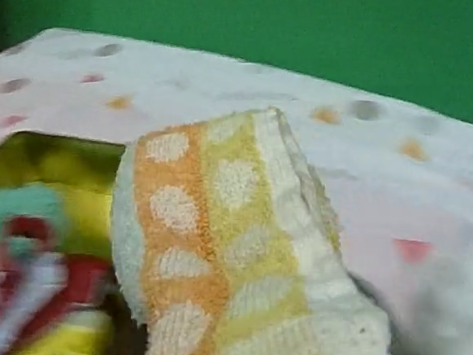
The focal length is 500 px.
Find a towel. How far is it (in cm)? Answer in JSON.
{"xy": [223, 225], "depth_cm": 13.0}
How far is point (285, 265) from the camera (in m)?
0.12
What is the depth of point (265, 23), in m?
0.49
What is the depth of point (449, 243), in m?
0.31
